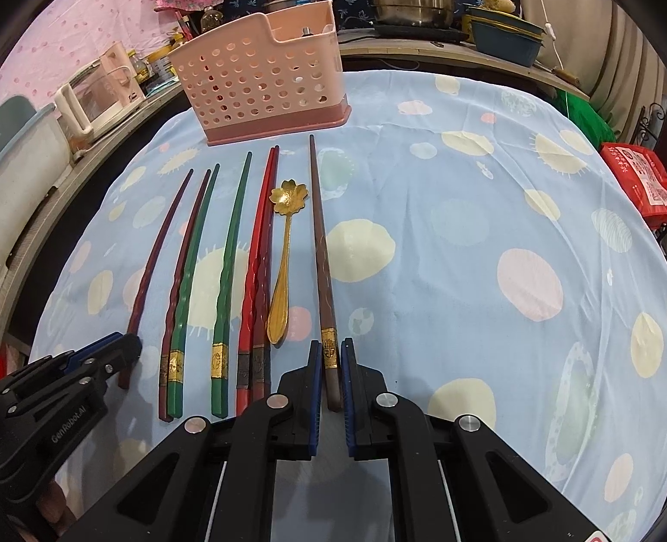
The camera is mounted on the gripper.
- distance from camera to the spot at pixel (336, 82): 226 mm
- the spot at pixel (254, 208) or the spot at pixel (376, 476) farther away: the spot at pixel (254, 208)
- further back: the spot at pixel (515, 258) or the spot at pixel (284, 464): the spot at pixel (515, 258)
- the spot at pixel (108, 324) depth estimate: 160 mm
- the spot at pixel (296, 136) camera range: 255 mm
